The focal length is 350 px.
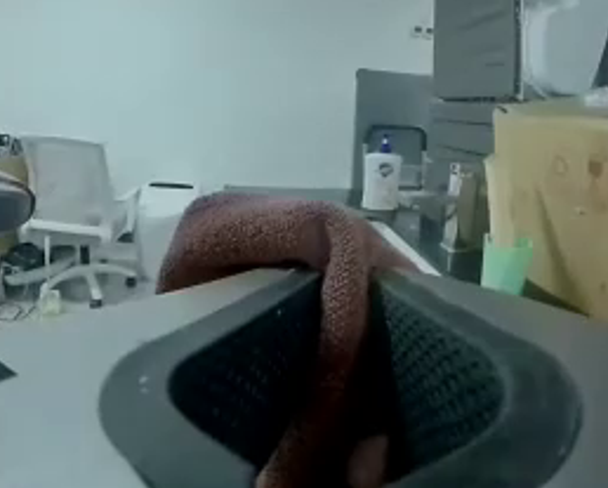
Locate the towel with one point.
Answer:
(312, 411)

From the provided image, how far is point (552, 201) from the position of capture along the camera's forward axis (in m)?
0.436

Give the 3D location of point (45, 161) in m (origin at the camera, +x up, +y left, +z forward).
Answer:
(0.299, 1.271, 1.574)

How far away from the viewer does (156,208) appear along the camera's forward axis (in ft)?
6.891

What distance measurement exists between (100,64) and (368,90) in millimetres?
1968

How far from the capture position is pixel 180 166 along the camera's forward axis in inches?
98.99

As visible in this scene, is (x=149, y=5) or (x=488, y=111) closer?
(x=488, y=111)

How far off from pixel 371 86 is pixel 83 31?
7.085 ft

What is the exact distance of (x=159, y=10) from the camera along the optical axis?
6.815ft

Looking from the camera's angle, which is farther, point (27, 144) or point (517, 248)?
point (27, 144)

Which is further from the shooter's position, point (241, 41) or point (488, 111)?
point (241, 41)

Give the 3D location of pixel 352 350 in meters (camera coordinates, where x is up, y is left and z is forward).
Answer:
(-0.032, -0.014, 0.114)

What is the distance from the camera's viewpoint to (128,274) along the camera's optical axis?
6.969 ft

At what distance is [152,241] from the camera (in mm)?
2092

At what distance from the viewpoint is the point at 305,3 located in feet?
7.155

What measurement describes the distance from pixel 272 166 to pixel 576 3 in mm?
2197

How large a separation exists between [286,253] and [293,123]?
254.6cm

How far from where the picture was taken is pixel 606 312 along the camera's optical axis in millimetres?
388
